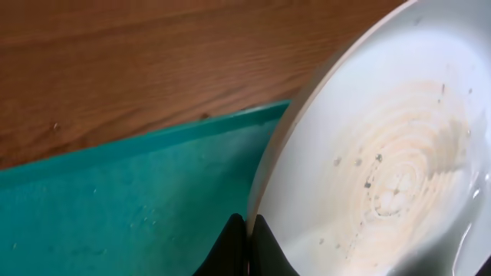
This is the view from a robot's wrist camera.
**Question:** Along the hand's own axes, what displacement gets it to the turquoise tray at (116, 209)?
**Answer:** 126 mm left, 95 mm down, 114 mm forward

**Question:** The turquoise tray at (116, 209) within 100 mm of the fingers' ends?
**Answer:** No

